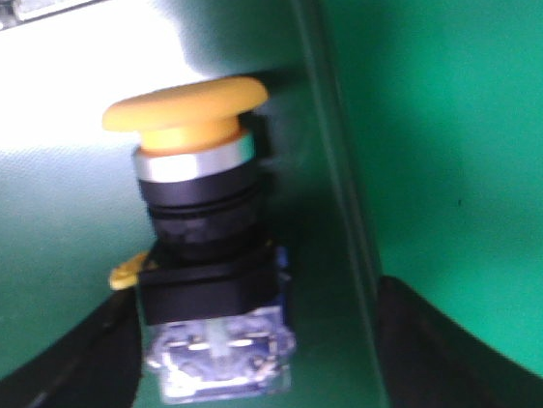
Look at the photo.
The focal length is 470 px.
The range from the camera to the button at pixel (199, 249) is 4.5in.
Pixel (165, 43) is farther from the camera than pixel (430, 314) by 1.3in.
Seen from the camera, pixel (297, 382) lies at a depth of 6.1in.
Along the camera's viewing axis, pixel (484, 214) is 8.3in out.
